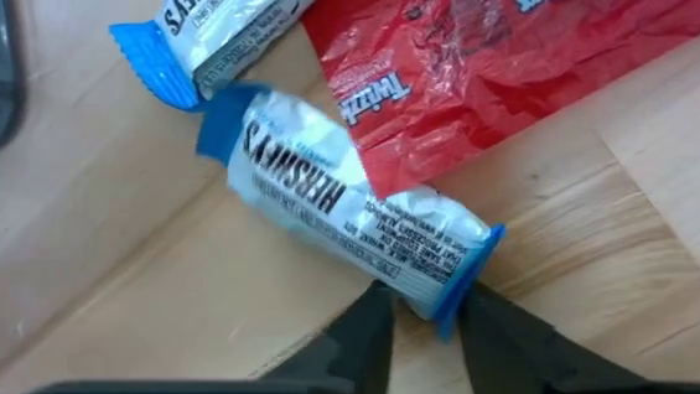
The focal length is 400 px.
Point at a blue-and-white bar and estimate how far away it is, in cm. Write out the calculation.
Position in the image: (350, 205)
Edges: (203, 113), (474, 281)
Apparent size = sqrt((474 - 203)**2 + (281 - 113)**2) = 319 px
Physical size ~ 8.5 cm
Depth = focal length * physical size / apparent size = 400 * 8.5 / 319 = 10.7 cm
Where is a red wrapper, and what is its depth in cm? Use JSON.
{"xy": [486, 62], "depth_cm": 9.4}
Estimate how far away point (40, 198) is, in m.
0.137
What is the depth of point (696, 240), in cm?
9.5
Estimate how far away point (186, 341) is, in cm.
13.0
